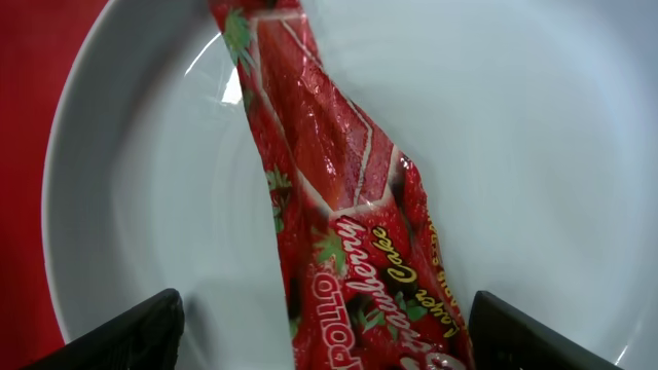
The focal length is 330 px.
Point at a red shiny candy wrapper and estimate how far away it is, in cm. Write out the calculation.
Position in the image: (373, 311)
Endpoints: (271, 201), (414, 167)
Size in the image = √((414 − 271)² + (201 − 167)²) = 147 px
True size ≈ 4.1 cm
Depth = focal length × true size ÷ size in the image = 330 × 4.1 ÷ 147 = 9.2 cm
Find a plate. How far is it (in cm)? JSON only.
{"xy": [506, 86], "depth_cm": 10.4}
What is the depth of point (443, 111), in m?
0.10
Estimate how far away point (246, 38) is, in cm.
9.3
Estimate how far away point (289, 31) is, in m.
0.09
